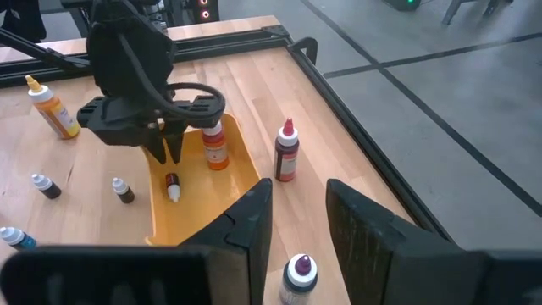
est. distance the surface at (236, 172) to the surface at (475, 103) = 213.8cm
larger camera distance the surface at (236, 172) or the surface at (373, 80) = the surface at (373, 80)
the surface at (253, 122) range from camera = 53.6cm
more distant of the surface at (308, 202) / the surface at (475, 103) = the surface at (475, 103)
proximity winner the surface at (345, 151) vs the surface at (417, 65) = the surface at (345, 151)
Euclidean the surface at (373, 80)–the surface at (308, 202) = 194.6cm
